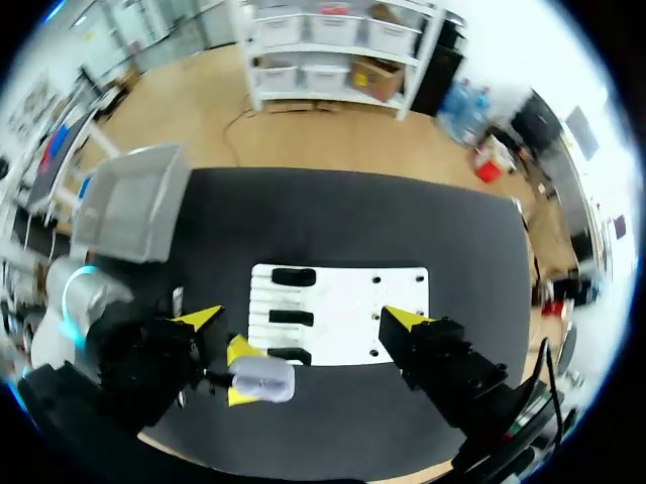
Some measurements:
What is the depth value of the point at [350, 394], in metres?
0.272 metres

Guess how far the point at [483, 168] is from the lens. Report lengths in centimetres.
117.6 centimetres

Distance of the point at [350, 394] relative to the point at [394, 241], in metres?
0.274 metres

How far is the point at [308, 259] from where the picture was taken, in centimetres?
34.5 centimetres

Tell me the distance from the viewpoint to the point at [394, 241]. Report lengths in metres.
0.352 metres

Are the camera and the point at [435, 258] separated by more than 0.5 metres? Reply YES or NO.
NO

